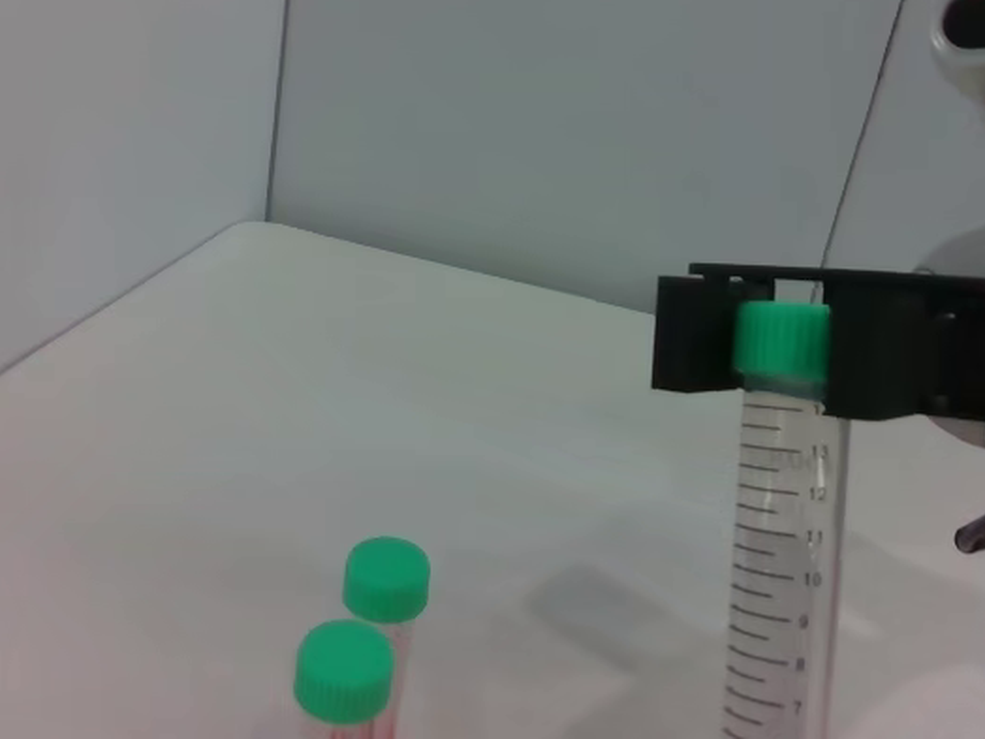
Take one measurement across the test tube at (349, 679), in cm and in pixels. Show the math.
True size ≈ 2.0 cm
Edges: (296, 679), (391, 679)
Size in the image = 391 - 296 = 95 px
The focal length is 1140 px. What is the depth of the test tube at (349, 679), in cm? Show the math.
Distance from the camera = focal length × true size / size in the image = 1140 × 2.0 / 95 = 24.0 cm
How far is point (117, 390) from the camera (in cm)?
54.5
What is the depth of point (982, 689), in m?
0.462
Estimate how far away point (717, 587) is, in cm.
49.0
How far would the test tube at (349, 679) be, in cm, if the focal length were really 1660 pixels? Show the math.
Distance from the camera = focal length × true size / size in the image = 1660 × 2.0 / 95 = 34.9 cm
